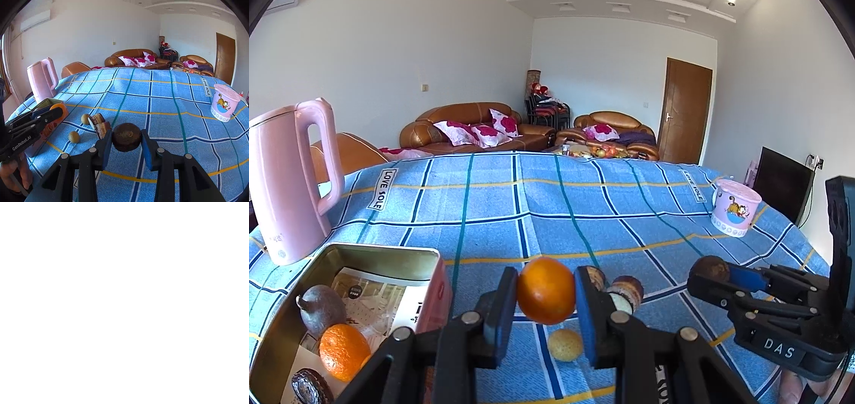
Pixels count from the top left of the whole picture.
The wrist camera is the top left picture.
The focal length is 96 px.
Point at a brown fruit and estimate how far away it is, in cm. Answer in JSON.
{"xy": [127, 137], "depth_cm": 10.1}
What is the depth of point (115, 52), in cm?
245.4
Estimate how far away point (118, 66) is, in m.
2.097
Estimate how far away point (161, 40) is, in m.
3.326
